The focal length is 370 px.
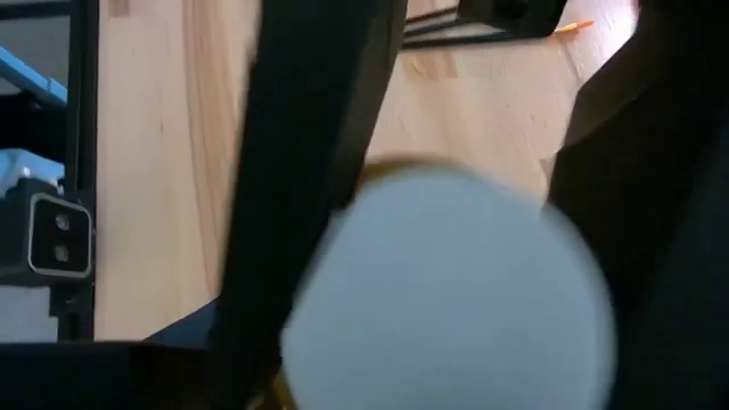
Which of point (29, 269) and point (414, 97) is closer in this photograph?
point (29, 269)

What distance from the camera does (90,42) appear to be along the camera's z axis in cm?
28.2

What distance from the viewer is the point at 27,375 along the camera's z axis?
3.5 centimetres

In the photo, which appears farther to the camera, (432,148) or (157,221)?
(432,148)

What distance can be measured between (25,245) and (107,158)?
0.289ft

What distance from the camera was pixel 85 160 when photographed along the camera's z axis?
25.4 cm

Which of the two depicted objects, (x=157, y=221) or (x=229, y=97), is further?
(x=229, y=97)

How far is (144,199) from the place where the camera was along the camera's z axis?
0.821 feet

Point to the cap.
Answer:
(444, 297)

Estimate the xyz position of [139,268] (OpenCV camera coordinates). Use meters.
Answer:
(-0.144, 0.043, 0.237)

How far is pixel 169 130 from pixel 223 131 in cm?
3.9

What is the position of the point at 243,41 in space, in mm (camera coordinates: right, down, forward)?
(-95, -127, 293)

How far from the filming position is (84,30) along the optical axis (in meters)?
0.285

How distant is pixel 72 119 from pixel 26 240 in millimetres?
114

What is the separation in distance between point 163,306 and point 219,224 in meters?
0.061

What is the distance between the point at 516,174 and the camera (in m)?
0.277

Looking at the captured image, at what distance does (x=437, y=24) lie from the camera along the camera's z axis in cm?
31.1

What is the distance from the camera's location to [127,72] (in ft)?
0.911
